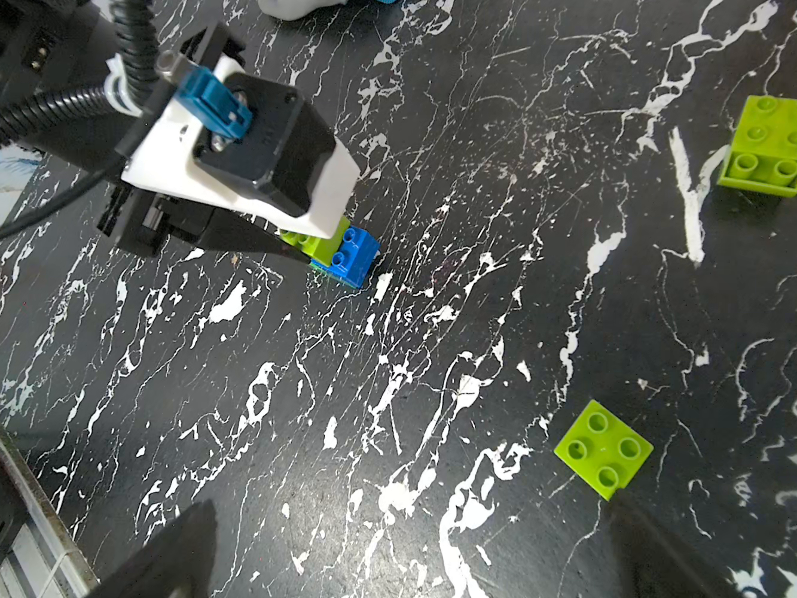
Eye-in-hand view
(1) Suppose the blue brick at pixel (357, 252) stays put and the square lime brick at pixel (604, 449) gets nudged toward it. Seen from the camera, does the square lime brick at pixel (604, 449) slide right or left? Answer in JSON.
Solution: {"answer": "left"}
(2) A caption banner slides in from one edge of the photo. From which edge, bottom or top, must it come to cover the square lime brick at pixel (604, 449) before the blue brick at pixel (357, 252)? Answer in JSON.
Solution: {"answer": "bottom"}
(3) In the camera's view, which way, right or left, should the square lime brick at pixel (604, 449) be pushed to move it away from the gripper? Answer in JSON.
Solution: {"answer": "right"}
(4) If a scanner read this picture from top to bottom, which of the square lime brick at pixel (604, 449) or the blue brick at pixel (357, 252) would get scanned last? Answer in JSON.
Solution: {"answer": "the square lime brick"}
